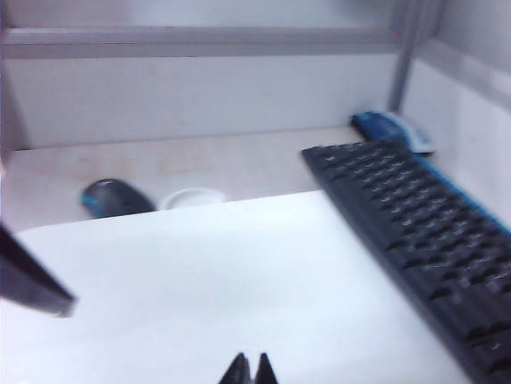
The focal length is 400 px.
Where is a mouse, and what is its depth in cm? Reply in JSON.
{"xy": [110, 197], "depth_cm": 45.7}
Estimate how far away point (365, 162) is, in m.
0.470
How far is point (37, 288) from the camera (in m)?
0.139
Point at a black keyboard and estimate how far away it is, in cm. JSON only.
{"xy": [496, 303], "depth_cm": 30.5}
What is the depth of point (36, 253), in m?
0.346
